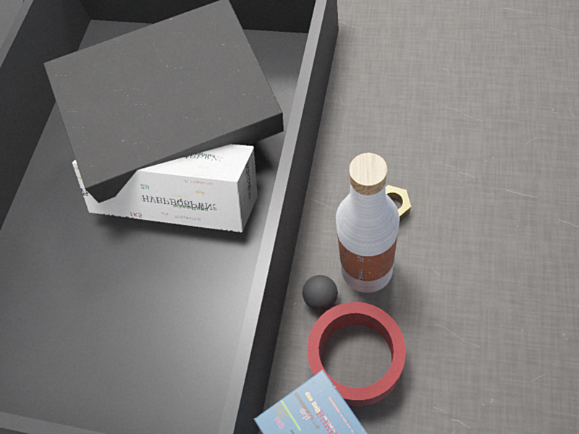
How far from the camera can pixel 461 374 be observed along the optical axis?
0.606m

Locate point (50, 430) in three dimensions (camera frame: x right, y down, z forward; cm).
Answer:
(-21.4, 19.1, 51.2)

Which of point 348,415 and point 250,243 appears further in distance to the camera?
point 250,243

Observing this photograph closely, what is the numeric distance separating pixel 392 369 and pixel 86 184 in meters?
0.384

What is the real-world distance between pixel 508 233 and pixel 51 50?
0.656 meters

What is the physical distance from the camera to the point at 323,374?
0.453m

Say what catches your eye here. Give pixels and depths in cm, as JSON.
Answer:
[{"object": "bottle", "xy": [367, 226], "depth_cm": 51.3}, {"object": "ball", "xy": [320, 292], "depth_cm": 62.2}, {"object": "box", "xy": [189, 190], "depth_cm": 64.7}]

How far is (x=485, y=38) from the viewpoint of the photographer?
790 mm

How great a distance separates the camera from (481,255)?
0.658m

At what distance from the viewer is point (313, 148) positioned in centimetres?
73.5

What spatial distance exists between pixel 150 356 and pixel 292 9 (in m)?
0.495

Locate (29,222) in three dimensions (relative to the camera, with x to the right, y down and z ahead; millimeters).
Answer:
(-339, 7, 746)

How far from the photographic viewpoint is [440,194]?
27.45 inches

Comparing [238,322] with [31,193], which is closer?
[238,322]

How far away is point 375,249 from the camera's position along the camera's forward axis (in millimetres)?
538

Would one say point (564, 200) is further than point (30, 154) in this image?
No

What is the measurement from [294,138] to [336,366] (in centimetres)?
25.2

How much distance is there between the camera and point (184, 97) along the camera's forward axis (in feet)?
2.199
